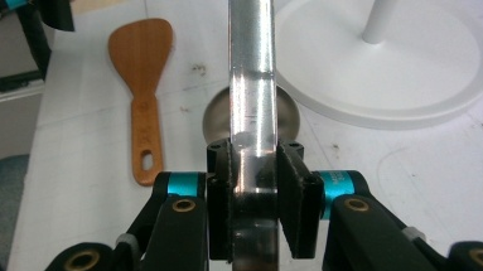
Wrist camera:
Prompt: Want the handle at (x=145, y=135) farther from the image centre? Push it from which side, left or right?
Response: right

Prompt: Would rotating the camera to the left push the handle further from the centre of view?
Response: no

